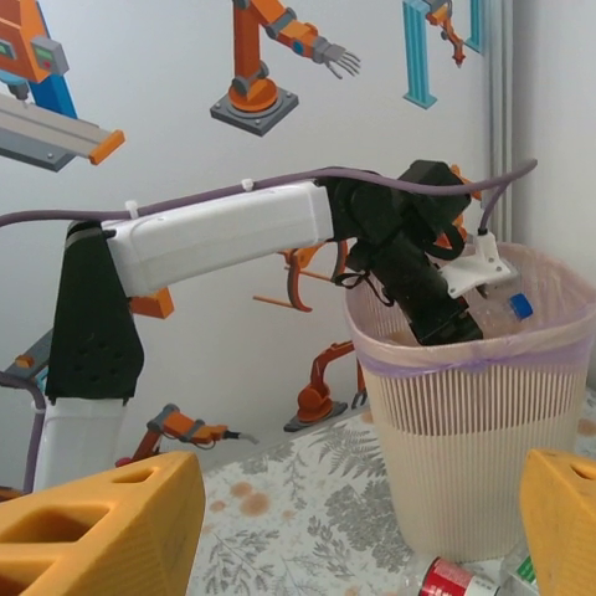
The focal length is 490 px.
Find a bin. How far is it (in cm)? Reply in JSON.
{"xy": [461, 410], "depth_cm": 45.3}
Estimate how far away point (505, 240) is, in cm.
91.0
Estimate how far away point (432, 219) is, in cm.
48.2
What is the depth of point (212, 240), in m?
0.387
